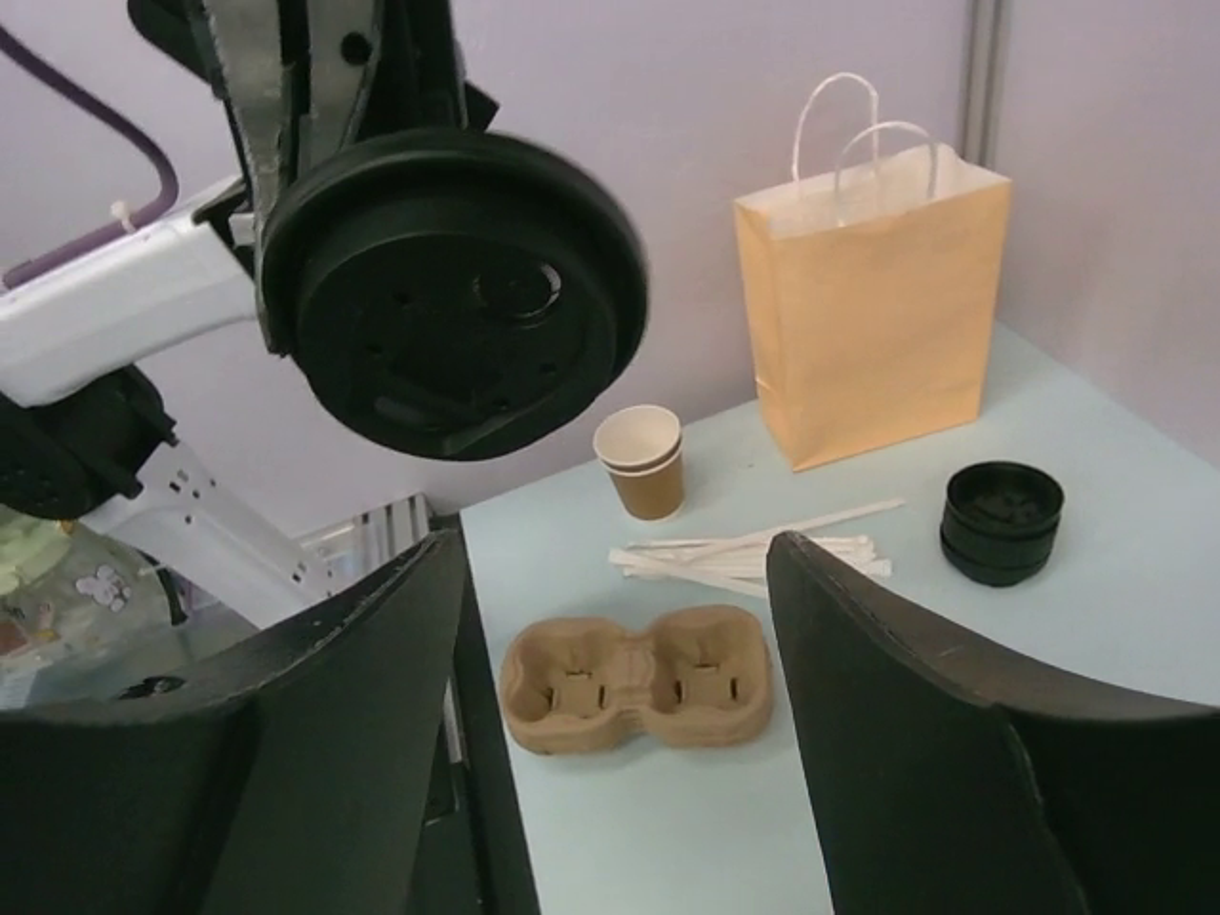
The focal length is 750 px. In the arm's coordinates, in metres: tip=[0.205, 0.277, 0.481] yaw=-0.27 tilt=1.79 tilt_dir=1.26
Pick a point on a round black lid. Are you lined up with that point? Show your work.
Round black lid: pixel (460, 286)
Where the gripper would land, going straight down: below the image
Offset right in the image ~ -0.025 m
Offset up in the image ~ 0.042 m
Image right, in the arm's axes = (cos(yaw), sin(yaw)) = (cos(-0.27), sin(-0.27)) = (0.964, -0.267)
Image up, in the arm's axes = (-sin(yaw), cos(yaw)) = (0.267, 0.964)
Move = offset right * image right + offset up * image up = -0.025 * (0.964, -0.267) + 0.042 * (0.267, 0.964) = (-0.013, 0.047) m
Goal = tip + move = (0.205, 0.277) + (-0.013, 0.047) = (0.192, 0.324) m
Distance to move = sqrt((-0.013)**2 + 0.047**2) = 0.049 m
Lined up (within 0.02 m)? 0.049 >= 0.02, so no
